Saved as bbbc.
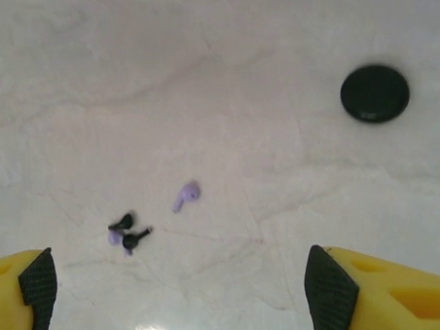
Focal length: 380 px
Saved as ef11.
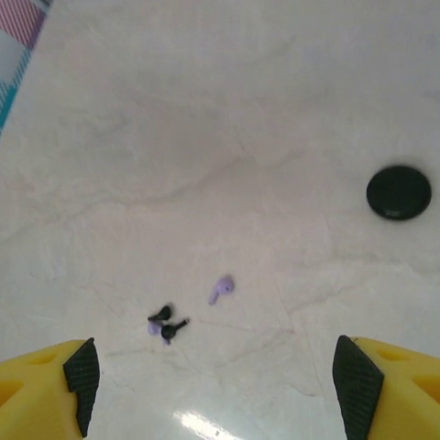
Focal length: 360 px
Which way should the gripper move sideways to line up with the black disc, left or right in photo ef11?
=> right
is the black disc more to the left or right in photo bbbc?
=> right
